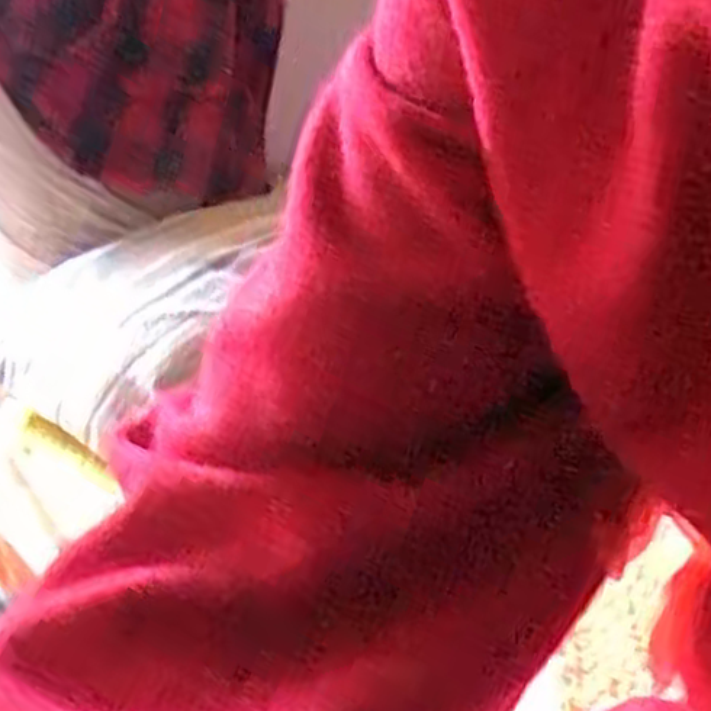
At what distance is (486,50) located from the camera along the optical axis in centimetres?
23.4

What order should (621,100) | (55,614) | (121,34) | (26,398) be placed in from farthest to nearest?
(121,34), (26,398), (55,614), (621,100)

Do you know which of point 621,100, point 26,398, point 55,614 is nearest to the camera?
point 621,100

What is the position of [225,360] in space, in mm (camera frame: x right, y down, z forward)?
(-35, 1, 284)

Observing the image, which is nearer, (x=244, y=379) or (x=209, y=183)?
(x=244, y=379)

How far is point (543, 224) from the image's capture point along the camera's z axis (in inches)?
9.53

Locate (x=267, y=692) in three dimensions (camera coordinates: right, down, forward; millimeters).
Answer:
(-21, 79, 252)

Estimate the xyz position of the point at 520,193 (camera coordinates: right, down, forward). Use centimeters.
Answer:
(3.8, -3.7, 24.1)

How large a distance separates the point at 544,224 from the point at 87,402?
1.919ft

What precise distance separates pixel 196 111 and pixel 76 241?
17.1 cm

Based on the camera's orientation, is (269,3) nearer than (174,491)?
No

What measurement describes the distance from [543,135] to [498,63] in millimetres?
19

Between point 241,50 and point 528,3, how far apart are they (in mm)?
843

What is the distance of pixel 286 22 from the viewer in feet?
3.538

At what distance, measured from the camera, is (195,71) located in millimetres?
1008

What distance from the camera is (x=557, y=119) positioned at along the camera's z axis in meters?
0.235

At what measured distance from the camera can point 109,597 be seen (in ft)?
0.856

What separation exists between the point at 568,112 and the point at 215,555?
0.137m

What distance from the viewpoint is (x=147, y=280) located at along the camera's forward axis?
0.821 meters

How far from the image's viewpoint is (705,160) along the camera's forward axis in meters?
0.224

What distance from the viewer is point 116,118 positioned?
983 mm

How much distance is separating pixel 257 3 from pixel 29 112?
26.6cm

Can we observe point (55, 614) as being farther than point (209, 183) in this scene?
No
